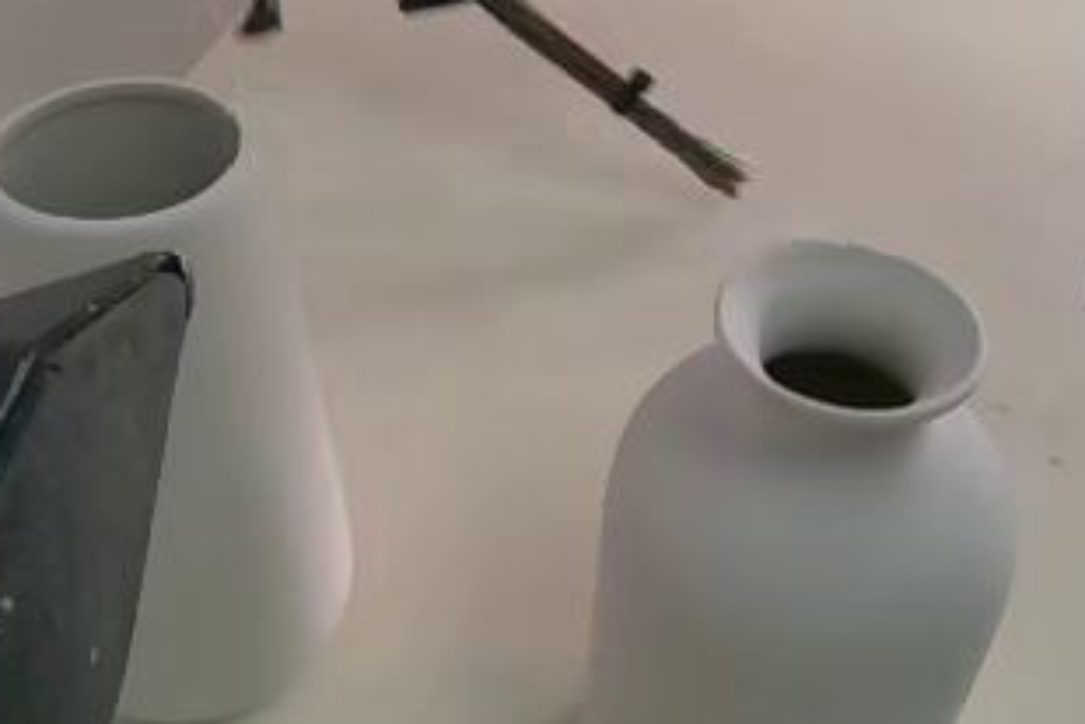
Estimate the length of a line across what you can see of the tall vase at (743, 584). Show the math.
Actual size ≈ 7.4 cm
Edge pixels: (598, 568), (998, 614)
Apparent size = √((998 − 598)² + (614 − 568)²) = 403 px
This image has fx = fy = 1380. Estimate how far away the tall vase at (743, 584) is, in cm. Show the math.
Depth = focal length × actual size ÷ apparent size = 1380 × 7.4 ÷ 403 = 25.3 cm
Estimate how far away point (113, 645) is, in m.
0.084
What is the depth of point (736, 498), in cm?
24.1
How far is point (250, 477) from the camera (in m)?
0.308
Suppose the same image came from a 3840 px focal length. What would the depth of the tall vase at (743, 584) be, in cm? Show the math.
Depth = focal length × actual size ÷ apparent size = 3840 × 7.4 ÷ 403 = 70.5 cm
